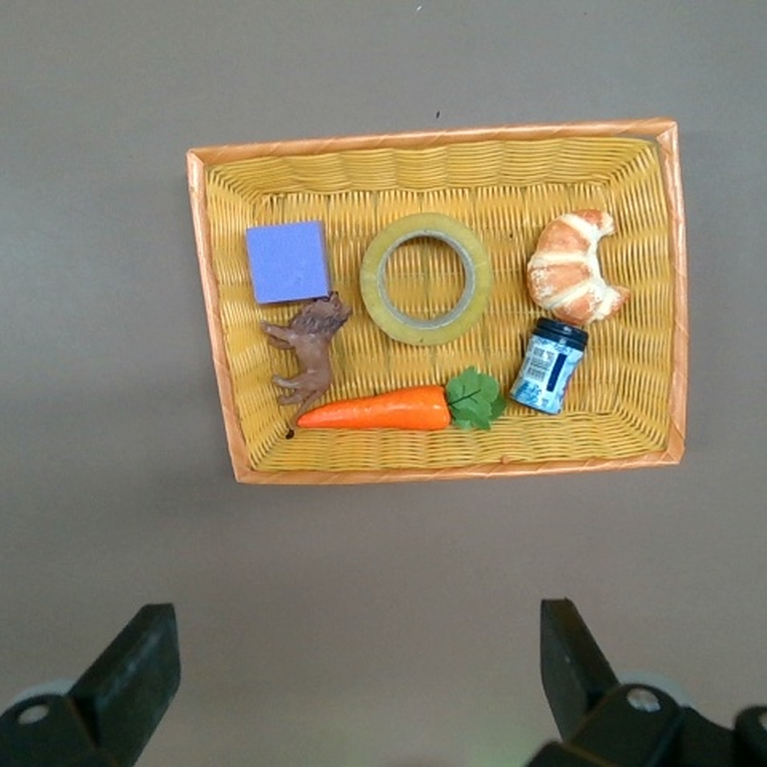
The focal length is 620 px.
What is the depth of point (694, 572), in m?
0.615
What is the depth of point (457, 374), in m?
0.585
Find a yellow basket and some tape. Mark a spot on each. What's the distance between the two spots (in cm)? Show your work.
Yellow basket: at (499, 179), depth ≈ 54.1 cm
Tape: at (441, 328), depth ≈ 52.9 cm
Difference in the image plane ≈ 14.1 cm
Depth difference = 54.1 - 52.9 = 1.2 cm
Distance = √(difference in the image plane² + depth difference²) = √(14.1² + 1.2²) = 14.2 cm
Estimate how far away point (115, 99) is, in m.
0.550
